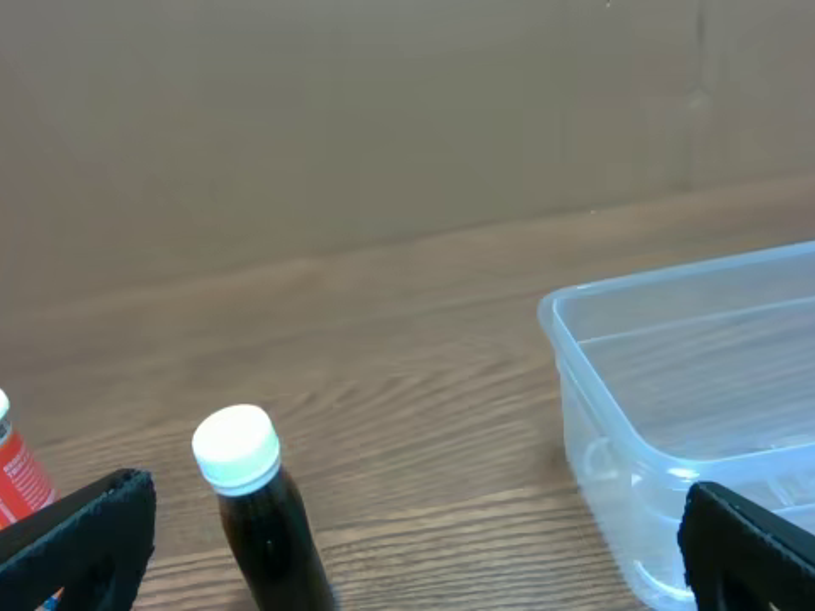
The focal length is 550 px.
**Please estimate how far the brown bottle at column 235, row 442 lies ahead of the gripper tips along its pointing axis. Measure in m.**
Roughly 0.089 m.

**For the next grasp on the brown bottle, shift left or shift right?**
Left.

